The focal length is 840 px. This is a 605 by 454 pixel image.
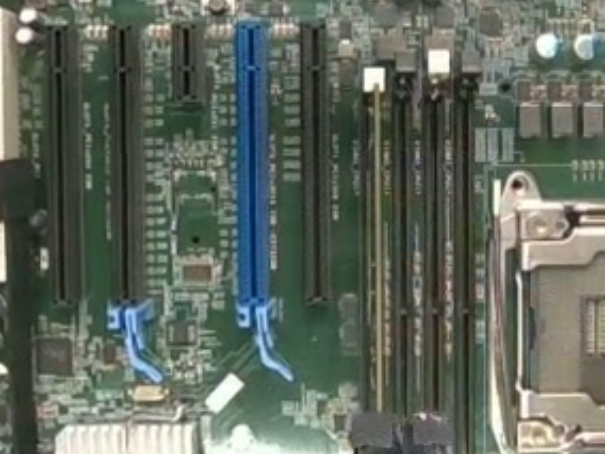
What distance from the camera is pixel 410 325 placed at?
279mm

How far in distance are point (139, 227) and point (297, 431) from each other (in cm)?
8.6

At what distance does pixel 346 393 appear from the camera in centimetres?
28.4

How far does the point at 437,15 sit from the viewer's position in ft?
0.887

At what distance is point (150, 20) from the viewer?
0.901 ft

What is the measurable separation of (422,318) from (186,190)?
89 millimetres

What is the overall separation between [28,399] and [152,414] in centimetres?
4.0

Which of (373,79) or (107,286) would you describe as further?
(107,286)

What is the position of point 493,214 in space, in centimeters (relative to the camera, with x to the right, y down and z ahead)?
(6.3, -0.4, 27.6)

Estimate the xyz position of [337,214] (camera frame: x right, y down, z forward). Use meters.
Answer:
(0.012, -0.005, 0.278)

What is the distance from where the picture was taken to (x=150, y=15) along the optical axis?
27.5cm

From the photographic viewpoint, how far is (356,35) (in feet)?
0.895

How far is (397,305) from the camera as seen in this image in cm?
27.6

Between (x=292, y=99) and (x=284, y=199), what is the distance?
3.3 cm

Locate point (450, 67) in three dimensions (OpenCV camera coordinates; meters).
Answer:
(0.048, -0.052, 0.268)

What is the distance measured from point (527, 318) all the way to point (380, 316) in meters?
0.049

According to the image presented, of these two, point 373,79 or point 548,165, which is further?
point 548,165

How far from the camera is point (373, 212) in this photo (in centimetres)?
27.6

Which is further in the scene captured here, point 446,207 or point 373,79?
point 446,207

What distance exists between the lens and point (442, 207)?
0.902ft

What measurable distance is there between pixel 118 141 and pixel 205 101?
3.1 cm
